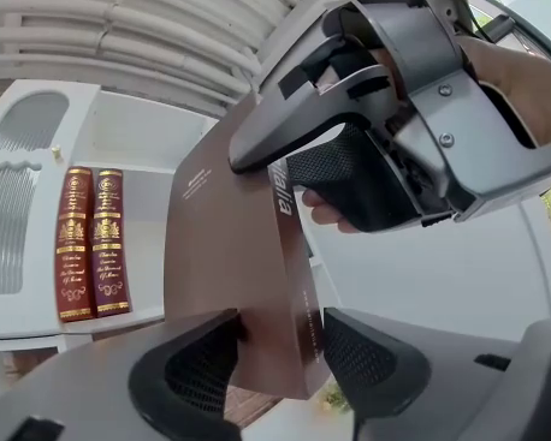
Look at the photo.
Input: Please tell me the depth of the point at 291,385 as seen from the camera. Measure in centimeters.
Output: approx. 8.3 centimeters
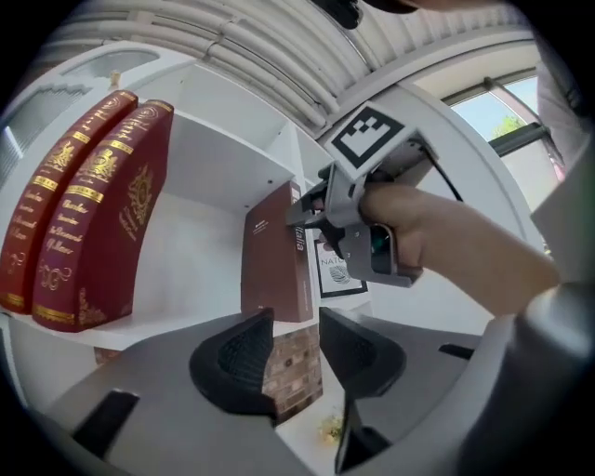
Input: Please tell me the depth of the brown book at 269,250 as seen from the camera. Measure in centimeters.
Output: approx. 24.5 centimeters
